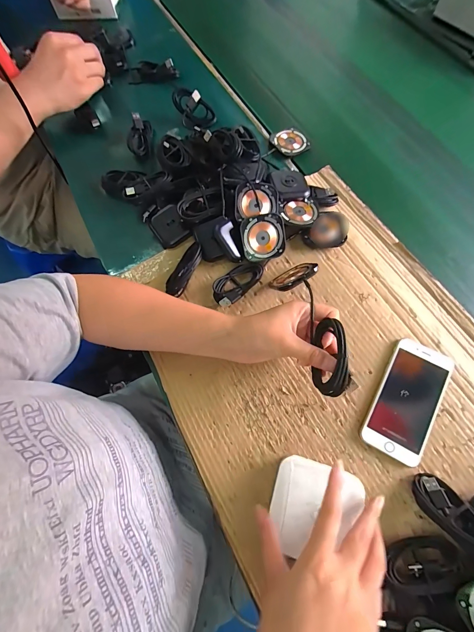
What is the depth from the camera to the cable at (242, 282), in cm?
39.9
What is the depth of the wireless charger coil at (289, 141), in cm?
48.3
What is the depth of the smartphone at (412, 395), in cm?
33.9
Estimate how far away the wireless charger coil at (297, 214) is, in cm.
41.3
